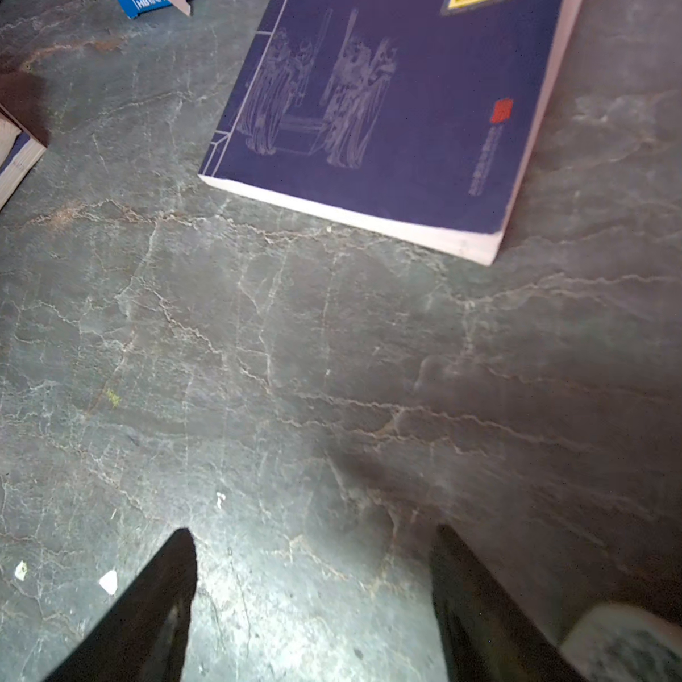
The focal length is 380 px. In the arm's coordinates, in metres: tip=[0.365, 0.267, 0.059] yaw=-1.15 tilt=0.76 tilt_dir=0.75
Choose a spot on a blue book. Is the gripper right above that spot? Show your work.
Blue book: pixel (380, 124)
Going straight down, the gripper lands at: (350, 518)
Gap right in the picture ≈ 0.019 m
Gap up in the picture ≈ 0.137 m
Picture right, in the arm's axes = (cos(yaw), sin(yaw)) = (cos(-1.15), sin(-1.15)) = (0.408, -0.913)
Picture up, in the arm's axes = (-sin(yaw), cos(yaw)) = (0.913, 0.408)
Move = gap right × picture right + gap up × picture up = 0.019 × (0.408, -0.913) + 0.137 × (0.913, 0.408) = (0.133, 0.039) m
Goal = tip + move = (0.365, 0.267) + (0.133, 0.039) = (0.498, 0.306) m
Length of the move = √(0.133² + 0.039²) = 0.139 m
Lined up (within 0.02 m)? 0.139 ≥ 0.02, so no
